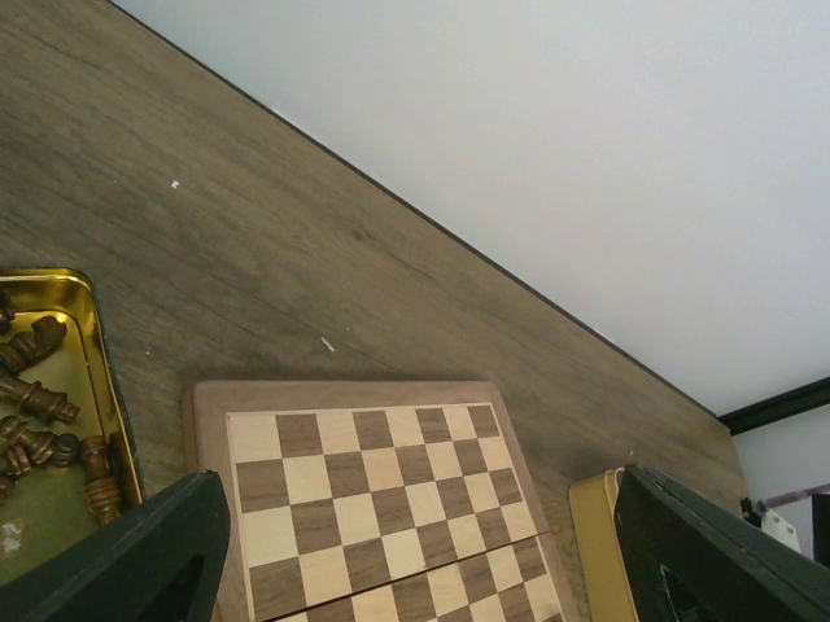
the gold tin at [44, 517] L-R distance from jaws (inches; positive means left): +7.6
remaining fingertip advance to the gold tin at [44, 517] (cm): 11.8
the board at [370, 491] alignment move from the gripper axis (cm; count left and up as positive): +3.6, -19.0
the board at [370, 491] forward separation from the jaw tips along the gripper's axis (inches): 7.8
